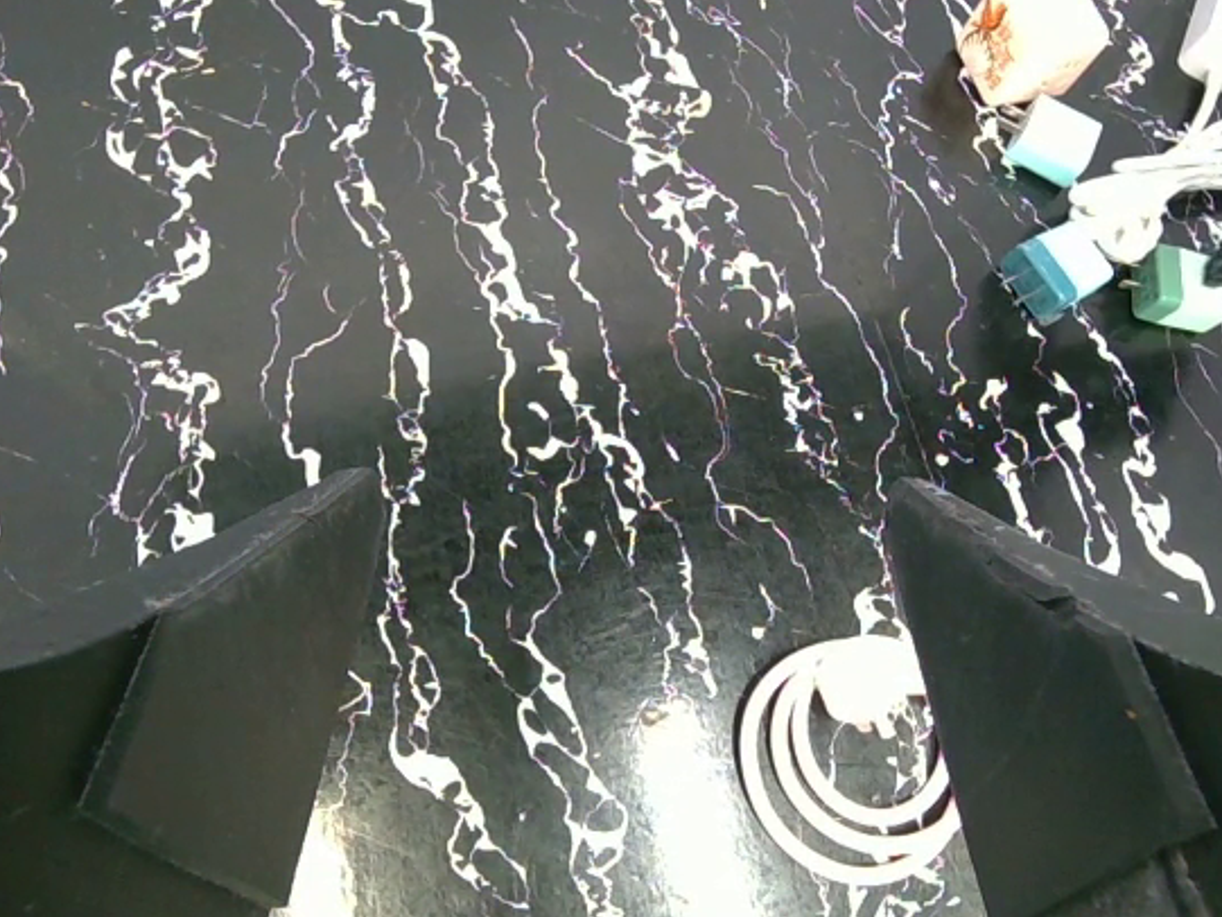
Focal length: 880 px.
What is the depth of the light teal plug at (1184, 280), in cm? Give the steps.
Actual size: about 4.6 cm
Endpoints: (1175, 328), (1191, 251)
Size in pixels = sqrt((1191 - 1175)^2 + (328 - 251)^2) = 79 px
Distance from the camera = focal length * actual size / size in pixels = 880 * 4.6 / 79 = 51.2 cm
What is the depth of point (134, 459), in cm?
39.7
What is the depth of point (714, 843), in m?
0.377
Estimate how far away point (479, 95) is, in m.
0.498
